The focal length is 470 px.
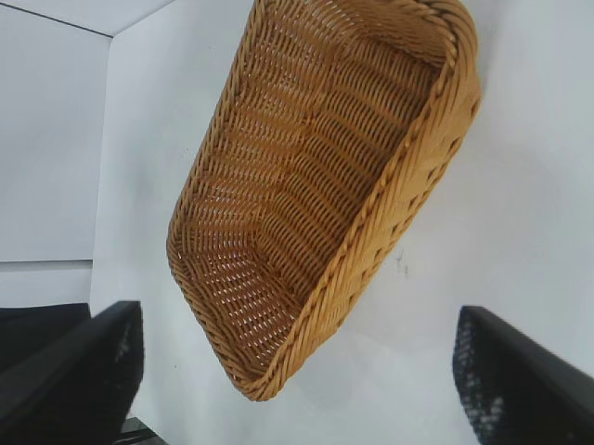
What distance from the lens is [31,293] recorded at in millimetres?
734

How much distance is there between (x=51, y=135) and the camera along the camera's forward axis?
0.745m

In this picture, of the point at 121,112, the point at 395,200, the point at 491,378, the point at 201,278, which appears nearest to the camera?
the point at 491,378

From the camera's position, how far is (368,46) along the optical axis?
374 mm

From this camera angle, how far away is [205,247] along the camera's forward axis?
0.427 m

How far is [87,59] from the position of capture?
0.771 m

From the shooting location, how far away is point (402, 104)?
346 mm

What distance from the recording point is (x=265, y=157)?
41.6 centimetres

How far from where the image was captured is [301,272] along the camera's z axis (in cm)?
40.5

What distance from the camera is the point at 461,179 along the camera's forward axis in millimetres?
315

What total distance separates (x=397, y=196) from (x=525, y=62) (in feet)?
0.402

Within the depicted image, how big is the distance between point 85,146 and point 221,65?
362 mm

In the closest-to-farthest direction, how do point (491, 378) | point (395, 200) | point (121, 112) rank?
point (491, 378)
point (395, 200)
point (121, 112)

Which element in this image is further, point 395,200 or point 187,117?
point 187,117

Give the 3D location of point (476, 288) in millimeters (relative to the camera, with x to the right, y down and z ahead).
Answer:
(111, 49, 302)

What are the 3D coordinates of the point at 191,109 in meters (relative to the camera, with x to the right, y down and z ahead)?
(-0.130, -0.122, 0.570)

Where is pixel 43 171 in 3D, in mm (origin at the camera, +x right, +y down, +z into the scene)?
(-397, -62, 741)

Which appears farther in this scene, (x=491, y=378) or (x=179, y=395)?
(x=179, y=395)

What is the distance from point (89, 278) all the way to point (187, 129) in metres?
0.367

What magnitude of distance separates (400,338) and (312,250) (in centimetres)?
10.3

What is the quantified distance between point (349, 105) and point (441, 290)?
0.529 ft

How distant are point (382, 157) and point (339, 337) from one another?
5.74 inches

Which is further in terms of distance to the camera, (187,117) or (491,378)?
(187,117)
